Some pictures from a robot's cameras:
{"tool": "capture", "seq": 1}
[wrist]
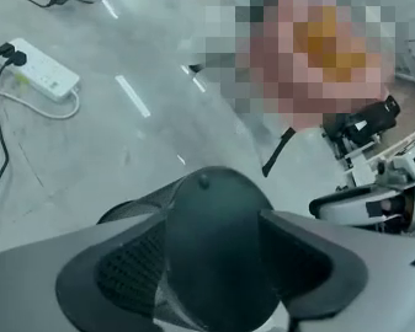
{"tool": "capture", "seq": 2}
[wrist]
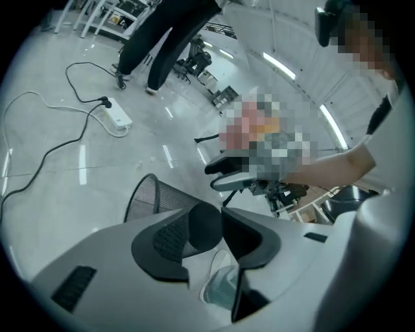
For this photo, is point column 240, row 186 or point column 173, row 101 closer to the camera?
point column 240, row 186
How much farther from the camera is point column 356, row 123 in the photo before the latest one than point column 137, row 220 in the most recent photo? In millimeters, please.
2079
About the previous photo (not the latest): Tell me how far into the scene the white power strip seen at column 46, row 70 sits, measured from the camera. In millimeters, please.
325
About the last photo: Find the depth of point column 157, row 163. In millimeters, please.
460
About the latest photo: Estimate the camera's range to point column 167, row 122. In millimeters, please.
708
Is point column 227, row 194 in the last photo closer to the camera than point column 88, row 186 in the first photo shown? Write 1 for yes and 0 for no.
0
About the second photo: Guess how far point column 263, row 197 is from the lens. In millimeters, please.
2211
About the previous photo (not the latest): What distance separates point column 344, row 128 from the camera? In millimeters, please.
2368
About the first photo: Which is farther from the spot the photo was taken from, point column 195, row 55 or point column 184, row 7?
point column 184, row 7
